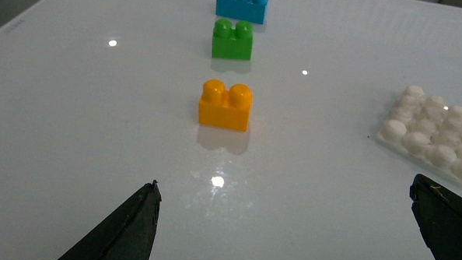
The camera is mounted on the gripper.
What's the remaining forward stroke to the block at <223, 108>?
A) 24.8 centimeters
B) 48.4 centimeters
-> A
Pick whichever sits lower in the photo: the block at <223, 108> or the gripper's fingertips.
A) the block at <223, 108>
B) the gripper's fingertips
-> B
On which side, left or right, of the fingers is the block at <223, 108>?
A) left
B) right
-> A
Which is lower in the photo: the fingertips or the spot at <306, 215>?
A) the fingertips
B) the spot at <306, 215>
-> B
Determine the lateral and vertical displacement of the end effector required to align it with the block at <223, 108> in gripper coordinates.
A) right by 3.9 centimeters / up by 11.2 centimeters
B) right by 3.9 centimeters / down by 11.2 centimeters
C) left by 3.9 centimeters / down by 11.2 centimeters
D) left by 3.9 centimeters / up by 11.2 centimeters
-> C
